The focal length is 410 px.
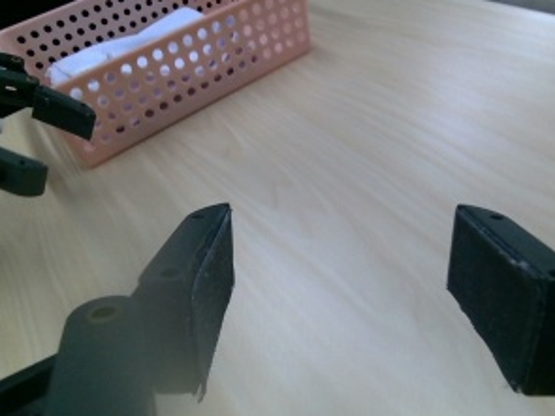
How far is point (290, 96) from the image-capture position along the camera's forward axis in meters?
0.403

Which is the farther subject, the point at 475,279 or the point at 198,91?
the point at 198,91

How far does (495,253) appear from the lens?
79 millimetres

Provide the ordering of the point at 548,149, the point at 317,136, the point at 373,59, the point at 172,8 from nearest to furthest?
1. the point at 548,149
2. the point at 317,136
3. the point at 373,59
4. the point at 172,8

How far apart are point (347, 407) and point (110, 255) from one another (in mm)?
202

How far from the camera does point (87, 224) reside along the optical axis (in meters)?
0.339

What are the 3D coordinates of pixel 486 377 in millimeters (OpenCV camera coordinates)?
(101, 82, 191)

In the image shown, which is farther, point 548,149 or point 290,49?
point 290,49

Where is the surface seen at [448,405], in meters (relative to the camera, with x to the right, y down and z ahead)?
(0.081, 0.093, 0.186)

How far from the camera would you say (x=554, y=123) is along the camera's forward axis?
29.6cm

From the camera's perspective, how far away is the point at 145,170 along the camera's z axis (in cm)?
37.3

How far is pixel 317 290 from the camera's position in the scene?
246 mm

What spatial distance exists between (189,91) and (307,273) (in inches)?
9.61

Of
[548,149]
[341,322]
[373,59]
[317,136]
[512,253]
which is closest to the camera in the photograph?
[512,253]

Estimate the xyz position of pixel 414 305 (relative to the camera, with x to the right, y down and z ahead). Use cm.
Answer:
(7.7, 5.5, 22.4)

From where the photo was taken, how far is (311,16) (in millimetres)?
528

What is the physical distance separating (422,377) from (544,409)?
5.4cm

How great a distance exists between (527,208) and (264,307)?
0.585 ft

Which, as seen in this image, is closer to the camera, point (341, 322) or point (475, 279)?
point (475, 279)

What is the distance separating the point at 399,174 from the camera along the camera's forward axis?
0.297m

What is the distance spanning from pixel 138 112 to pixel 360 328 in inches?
11.18

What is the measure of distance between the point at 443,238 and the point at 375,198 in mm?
56

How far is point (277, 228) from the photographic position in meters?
0.288
